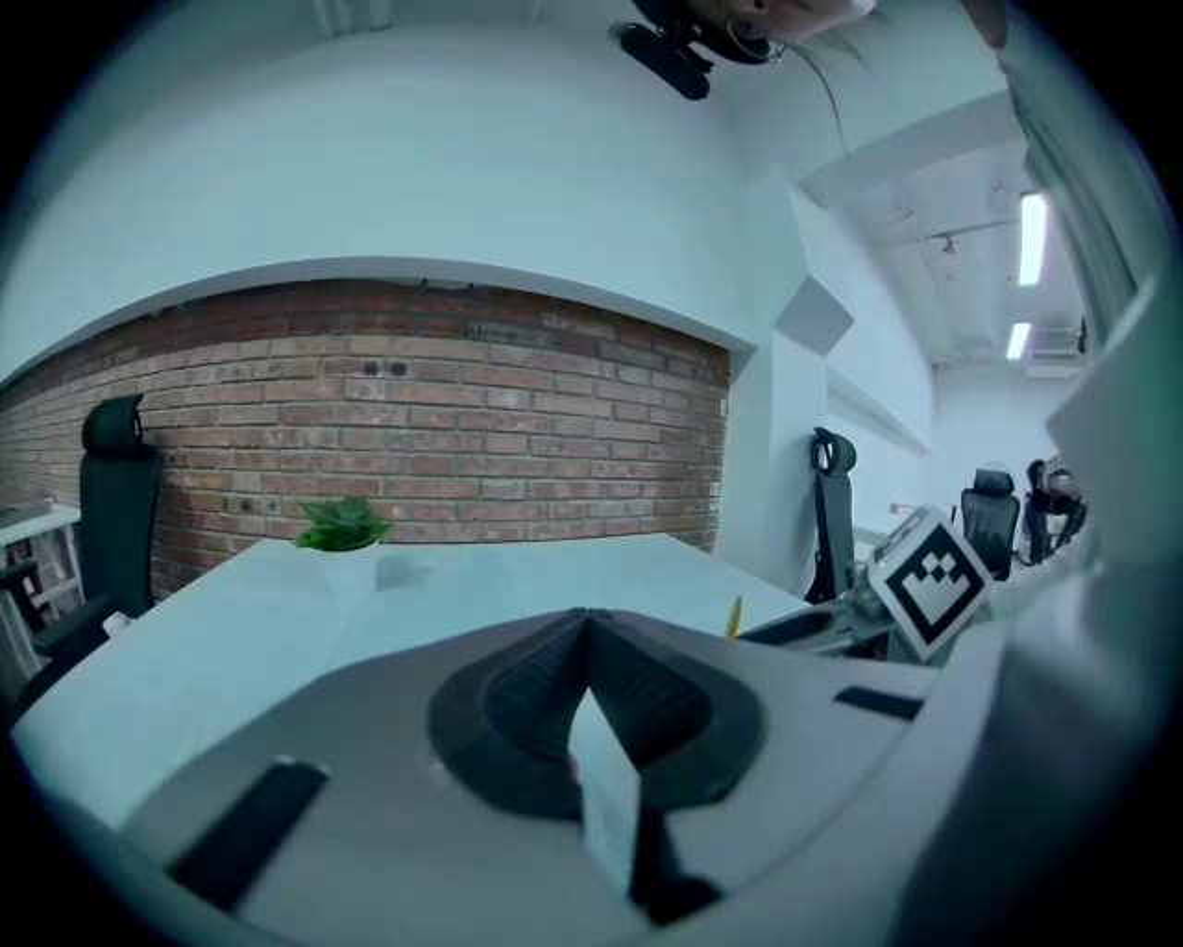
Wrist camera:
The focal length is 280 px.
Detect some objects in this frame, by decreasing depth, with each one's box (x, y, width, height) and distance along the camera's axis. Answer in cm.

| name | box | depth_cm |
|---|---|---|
| black office chair | [806, 427, 52, 178] | 71.5 |
| green potted plant | [294, 498, 98, 99] | 34.9 |

